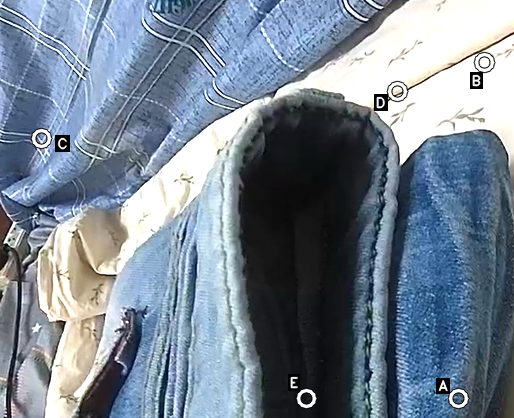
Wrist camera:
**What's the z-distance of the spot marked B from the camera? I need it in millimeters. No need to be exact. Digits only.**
197

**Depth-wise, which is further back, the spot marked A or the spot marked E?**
spot marked E

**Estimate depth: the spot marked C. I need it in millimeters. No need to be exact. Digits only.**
644

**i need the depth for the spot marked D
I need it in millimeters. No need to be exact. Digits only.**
252

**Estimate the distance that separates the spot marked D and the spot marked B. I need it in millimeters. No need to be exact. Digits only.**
60

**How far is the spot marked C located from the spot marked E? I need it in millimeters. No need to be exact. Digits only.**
645

